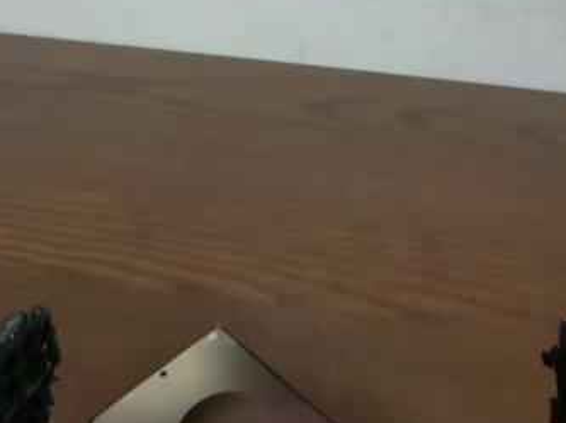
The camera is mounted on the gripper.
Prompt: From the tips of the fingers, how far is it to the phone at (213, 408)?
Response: 18.1 cm

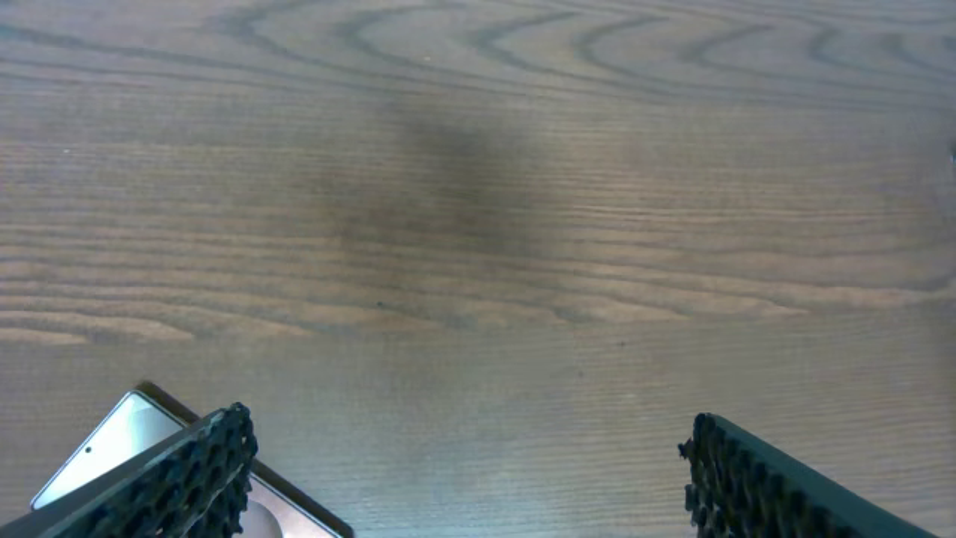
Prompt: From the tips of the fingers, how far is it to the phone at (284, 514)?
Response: 23.9 cm

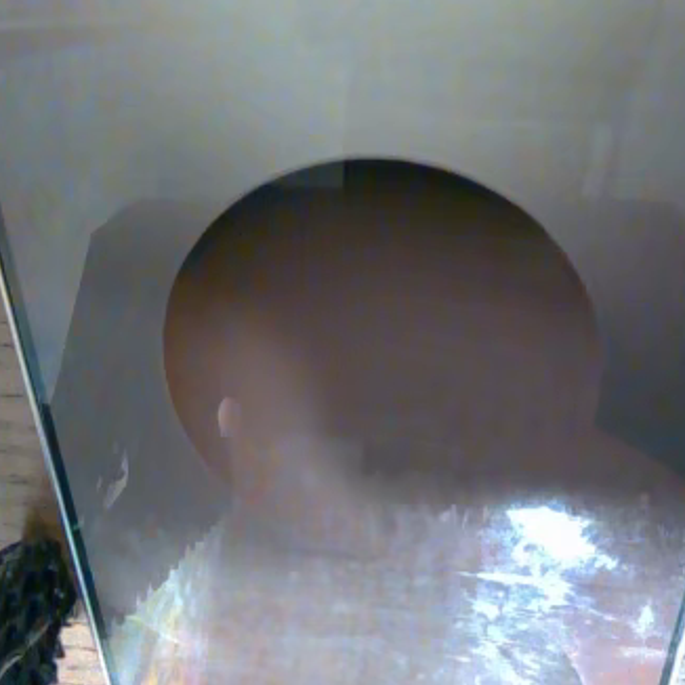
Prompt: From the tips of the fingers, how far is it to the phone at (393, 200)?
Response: 5.5 cm

